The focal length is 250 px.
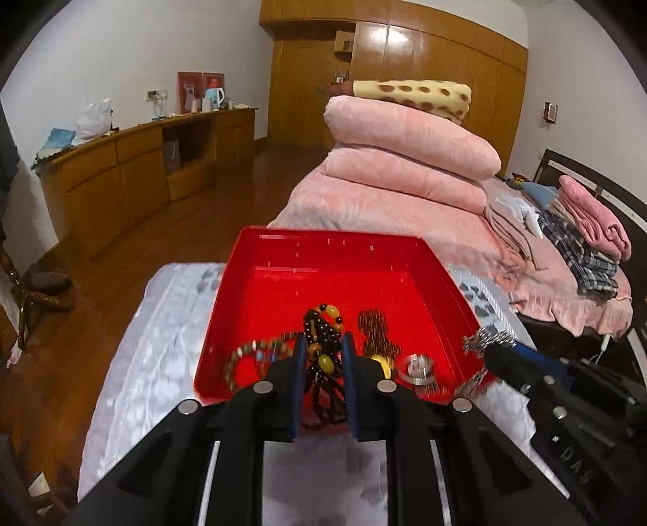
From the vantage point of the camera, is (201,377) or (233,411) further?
(201,377)

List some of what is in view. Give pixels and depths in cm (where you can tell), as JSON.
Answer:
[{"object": "wooden sideboard", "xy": [133, 170], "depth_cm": 105.0}, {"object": "red box", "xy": [336, 267], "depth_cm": 35.0}, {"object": "silver ring", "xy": [418, 367]}]

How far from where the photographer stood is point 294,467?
0.512 feet

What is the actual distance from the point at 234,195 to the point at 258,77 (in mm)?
2335

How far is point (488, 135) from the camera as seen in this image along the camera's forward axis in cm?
229.4

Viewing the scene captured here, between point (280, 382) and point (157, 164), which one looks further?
point (157, 164)

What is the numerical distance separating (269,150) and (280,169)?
37.36 inches

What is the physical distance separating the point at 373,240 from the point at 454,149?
0.62 metres

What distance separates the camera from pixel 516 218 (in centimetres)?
79.5

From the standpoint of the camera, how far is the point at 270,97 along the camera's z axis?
9.913 feet

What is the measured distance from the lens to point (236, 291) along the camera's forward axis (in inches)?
10.39

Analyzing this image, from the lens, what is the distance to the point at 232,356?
0.22 m

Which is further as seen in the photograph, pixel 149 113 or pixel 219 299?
pixel 149 113

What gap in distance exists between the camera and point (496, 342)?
0.12 meters

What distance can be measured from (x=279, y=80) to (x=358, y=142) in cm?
329.5

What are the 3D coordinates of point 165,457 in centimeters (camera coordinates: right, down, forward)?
(-4.5, 5.2, 4.5)

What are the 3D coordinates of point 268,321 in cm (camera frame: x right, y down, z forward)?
(-6.3, 5.2, 27.6)

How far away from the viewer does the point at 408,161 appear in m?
0.75
